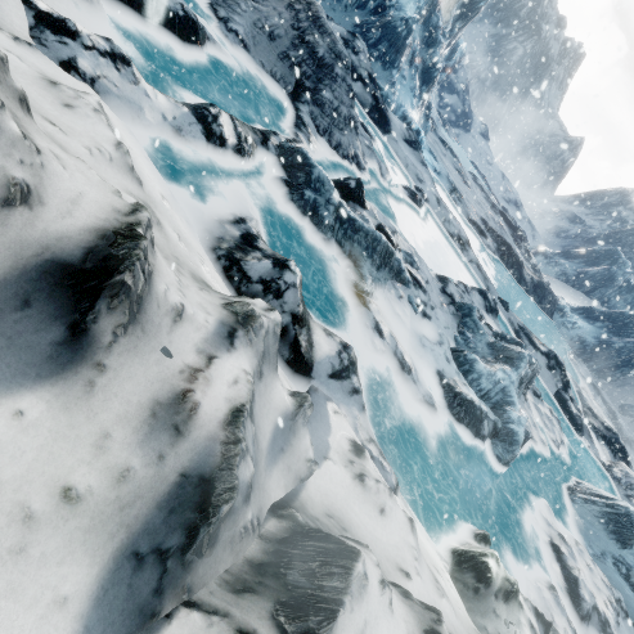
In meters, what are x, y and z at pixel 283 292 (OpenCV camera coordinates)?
(-0.43, -0.29, 5.10)

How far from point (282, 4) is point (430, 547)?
44.0ft

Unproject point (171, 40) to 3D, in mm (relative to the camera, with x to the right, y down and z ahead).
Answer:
(-2585, -4865, 7355)

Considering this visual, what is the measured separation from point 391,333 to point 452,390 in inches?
76.3

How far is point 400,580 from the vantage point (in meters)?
3.58

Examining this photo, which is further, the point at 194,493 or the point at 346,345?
the point at 346,345

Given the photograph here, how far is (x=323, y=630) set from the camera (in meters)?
2.17

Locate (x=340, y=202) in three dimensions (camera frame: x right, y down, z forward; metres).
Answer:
(0.45, -2.31, 8.54)

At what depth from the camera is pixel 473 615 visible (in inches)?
197

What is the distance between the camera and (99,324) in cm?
238

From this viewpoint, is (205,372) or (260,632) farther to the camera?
(205,372)

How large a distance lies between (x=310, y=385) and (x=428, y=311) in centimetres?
587

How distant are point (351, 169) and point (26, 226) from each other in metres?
10.8

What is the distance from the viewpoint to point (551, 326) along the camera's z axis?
34246 millimetres

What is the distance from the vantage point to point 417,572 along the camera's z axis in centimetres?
391

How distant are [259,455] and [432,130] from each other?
3638cm

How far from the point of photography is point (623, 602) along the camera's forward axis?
9686mm

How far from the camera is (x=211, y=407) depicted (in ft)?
8.89

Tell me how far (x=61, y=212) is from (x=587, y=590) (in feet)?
36.4

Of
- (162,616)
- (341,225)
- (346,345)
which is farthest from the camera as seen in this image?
(341,225)

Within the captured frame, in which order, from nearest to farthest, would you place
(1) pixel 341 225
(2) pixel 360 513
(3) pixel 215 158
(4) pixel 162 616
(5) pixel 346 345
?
(4) pixel 162 616
(2) pixel 360 513
(5) pixel 346 345
(3) pixel 215 158
(1) pixel 341 225

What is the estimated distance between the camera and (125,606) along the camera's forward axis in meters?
1.92

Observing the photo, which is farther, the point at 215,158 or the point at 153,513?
the point at 215,158
